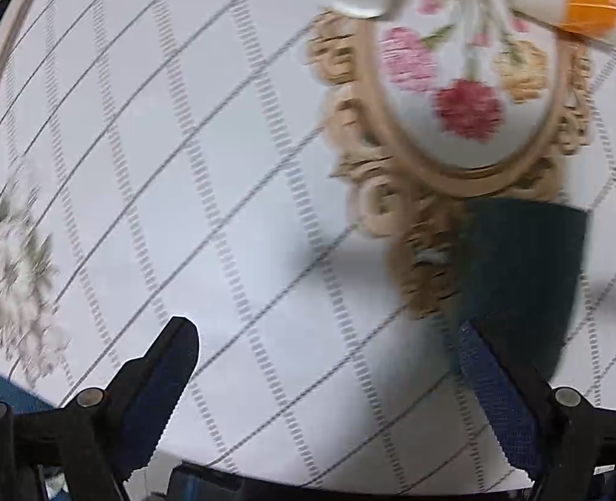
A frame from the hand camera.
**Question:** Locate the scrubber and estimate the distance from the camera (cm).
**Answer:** I can't find the scrubber in this picture.

